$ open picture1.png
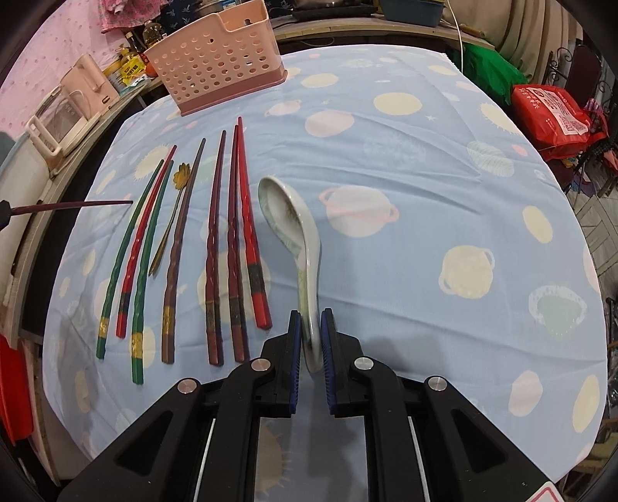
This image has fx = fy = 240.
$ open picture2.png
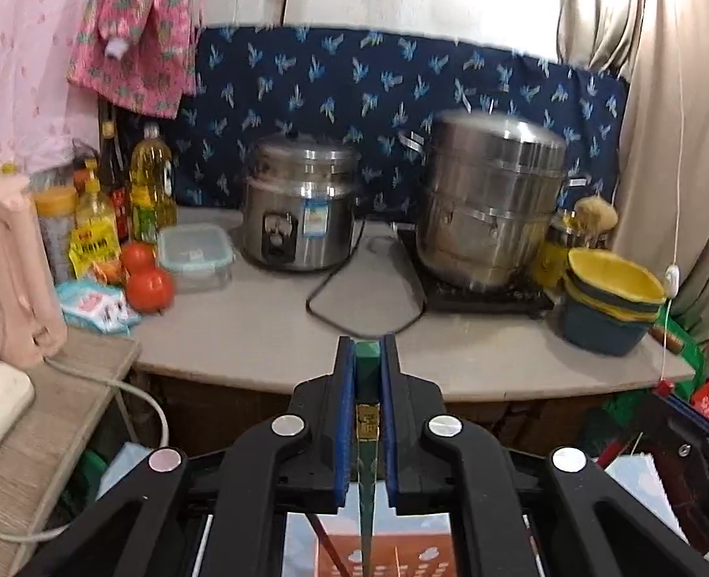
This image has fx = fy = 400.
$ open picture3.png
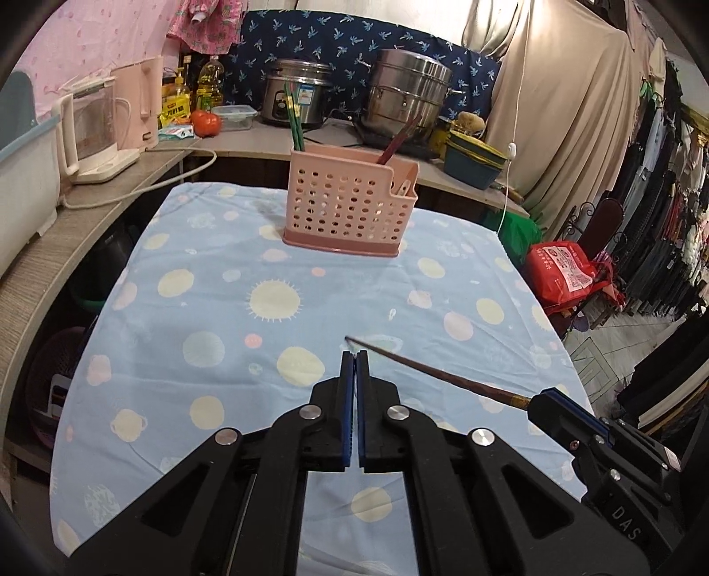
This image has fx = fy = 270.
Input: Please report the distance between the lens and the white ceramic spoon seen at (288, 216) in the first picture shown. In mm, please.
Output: 148 mm.
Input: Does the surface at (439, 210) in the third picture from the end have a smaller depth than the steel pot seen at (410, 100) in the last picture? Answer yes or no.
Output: Yes.
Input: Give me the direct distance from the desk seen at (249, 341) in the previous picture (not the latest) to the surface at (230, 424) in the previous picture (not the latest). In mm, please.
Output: 249 mm.
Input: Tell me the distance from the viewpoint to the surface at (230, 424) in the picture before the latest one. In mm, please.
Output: 763 mm.
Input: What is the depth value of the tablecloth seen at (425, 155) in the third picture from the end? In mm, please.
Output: 164 mm.
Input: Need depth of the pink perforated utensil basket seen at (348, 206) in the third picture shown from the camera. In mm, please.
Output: 368 mm.
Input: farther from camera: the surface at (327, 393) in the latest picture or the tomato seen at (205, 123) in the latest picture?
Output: The tomato seen at (205, 123) in the latest picture.
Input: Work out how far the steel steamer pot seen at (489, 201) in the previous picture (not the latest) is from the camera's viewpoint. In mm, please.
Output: 664 mm.
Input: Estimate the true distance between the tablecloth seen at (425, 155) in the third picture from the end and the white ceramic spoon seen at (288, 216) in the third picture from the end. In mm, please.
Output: 122 mm.
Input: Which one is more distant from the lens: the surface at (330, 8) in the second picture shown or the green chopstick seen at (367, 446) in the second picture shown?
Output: The surface at (330, 8) in the second picture shown.
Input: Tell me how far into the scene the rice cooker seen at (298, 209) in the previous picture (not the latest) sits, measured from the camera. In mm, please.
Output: 751 mm.
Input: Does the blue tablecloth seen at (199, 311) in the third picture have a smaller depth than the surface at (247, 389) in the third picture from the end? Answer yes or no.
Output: No.
